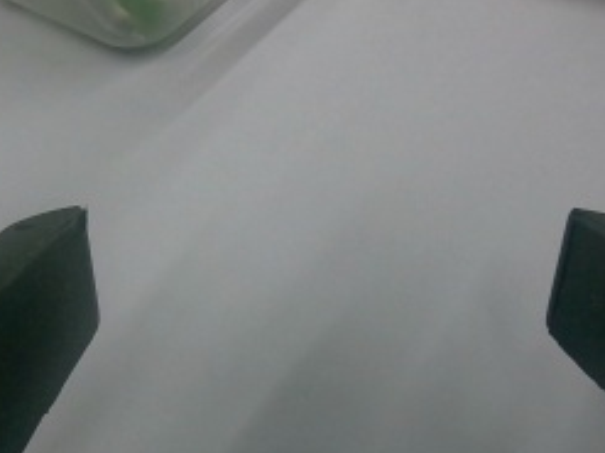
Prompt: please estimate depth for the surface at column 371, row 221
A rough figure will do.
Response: Somewhere near 15cm.

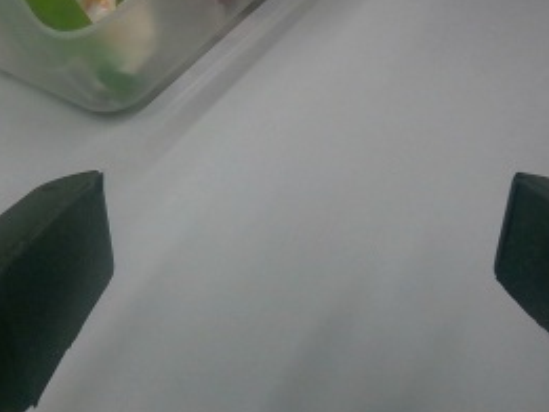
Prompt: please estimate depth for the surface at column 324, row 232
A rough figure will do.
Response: Somewhere near 17cm.

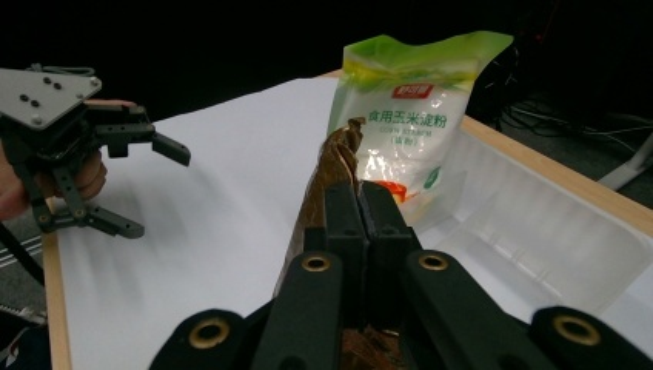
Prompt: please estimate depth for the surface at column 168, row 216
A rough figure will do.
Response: Somewhere near 37cm.

